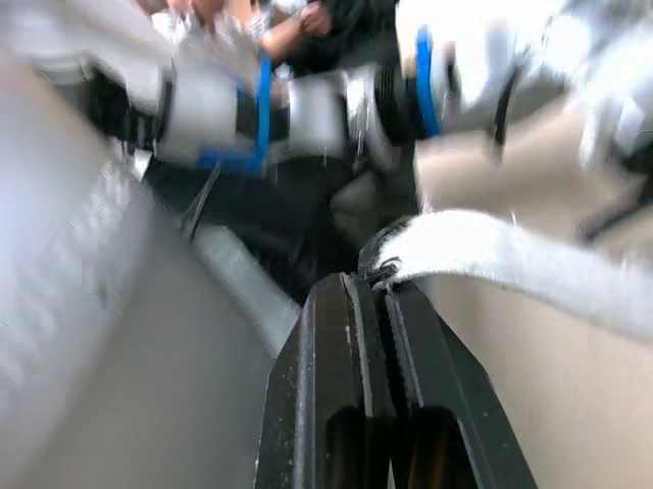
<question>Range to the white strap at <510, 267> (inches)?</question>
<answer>Looks like 2.9 in.</answer>
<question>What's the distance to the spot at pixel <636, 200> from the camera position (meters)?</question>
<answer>Depth: 0.191 m.</answer>
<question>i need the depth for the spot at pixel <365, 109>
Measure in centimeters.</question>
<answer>Depth: 27.1 cm.</answer>
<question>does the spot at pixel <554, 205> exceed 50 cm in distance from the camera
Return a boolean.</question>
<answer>False</answer>
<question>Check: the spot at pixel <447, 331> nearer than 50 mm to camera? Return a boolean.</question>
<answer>False</answer>
